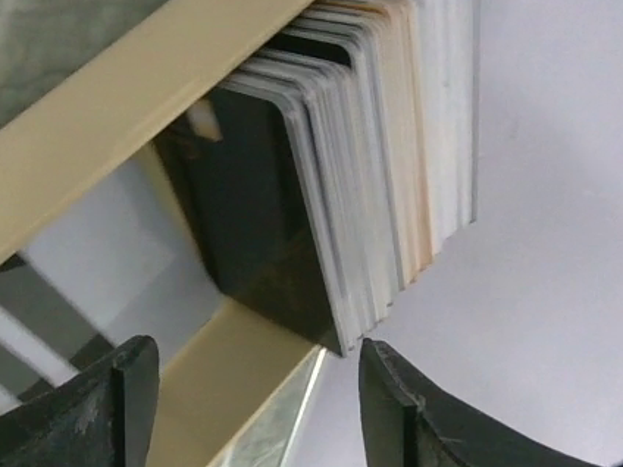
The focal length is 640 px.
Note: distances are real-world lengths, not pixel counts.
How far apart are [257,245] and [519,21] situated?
0.186 metres

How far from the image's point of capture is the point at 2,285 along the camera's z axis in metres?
0.151

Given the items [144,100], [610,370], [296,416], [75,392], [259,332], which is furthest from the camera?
[296,416]

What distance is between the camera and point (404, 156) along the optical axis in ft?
0.552

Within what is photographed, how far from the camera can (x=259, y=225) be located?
168 millimetres

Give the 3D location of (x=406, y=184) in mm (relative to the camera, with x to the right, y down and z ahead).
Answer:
(25, -13, 174)

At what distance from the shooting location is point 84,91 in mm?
137

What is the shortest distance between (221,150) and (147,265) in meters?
0.047

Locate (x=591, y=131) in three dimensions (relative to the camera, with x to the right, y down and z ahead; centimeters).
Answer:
(11.6, -4.2, 27.3)

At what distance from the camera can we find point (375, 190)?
164 millimetres

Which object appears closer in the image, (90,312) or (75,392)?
(75,392)

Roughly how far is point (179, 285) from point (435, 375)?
0.165 meters

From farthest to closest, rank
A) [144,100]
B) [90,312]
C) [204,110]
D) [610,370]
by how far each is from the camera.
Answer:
[610,370]
[90,312]
[204,110]
[144,100]

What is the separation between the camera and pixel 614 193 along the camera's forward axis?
26.6 cm

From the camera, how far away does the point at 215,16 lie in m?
0.143

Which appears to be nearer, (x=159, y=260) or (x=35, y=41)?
(x=35, y=41)

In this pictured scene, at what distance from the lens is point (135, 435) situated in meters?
0.124

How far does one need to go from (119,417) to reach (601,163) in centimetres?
23.0

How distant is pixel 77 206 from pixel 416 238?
9.4 centimetres

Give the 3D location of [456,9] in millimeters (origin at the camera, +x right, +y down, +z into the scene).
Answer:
(35, -55, 162)

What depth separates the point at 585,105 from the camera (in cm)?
27.5

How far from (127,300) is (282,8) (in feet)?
0.306

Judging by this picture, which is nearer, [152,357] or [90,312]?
[152,357]
